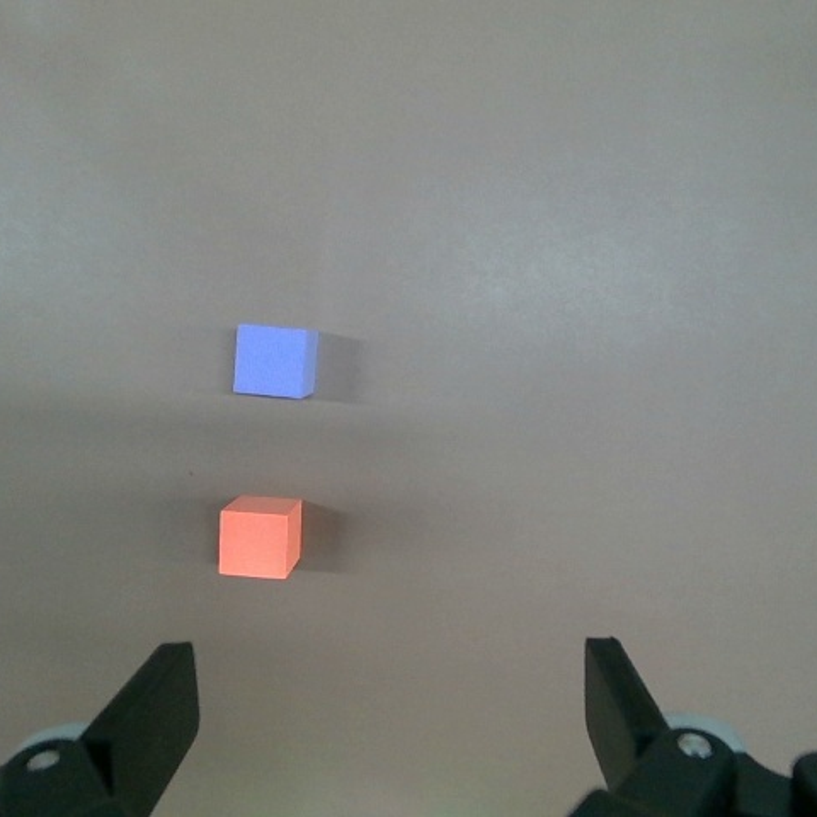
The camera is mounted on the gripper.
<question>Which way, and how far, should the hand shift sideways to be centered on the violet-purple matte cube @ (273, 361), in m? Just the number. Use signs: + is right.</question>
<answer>-0.125</answer>
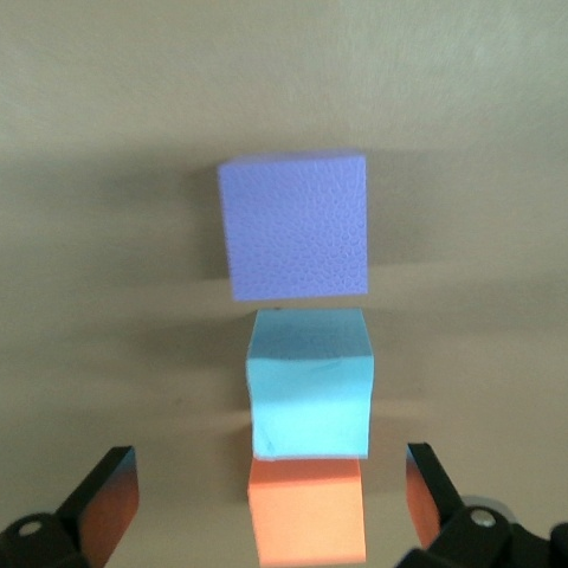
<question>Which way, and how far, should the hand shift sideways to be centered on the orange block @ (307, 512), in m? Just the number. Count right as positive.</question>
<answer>0.014</answer>
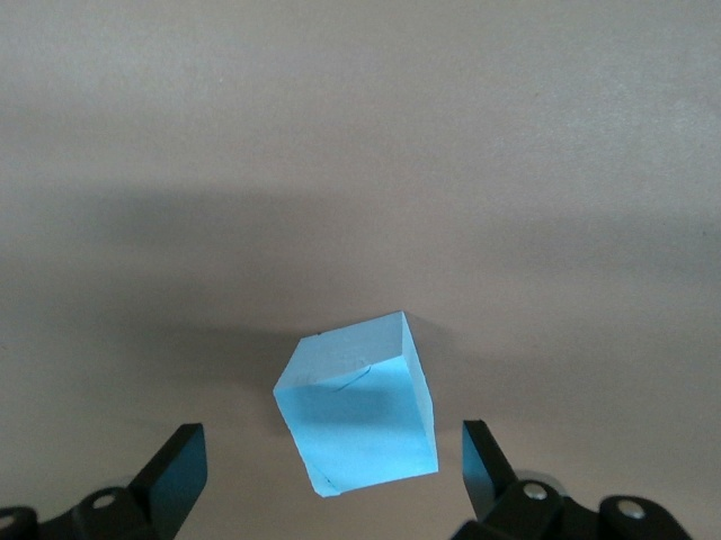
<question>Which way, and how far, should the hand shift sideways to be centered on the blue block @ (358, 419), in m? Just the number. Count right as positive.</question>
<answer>0.009</answer>
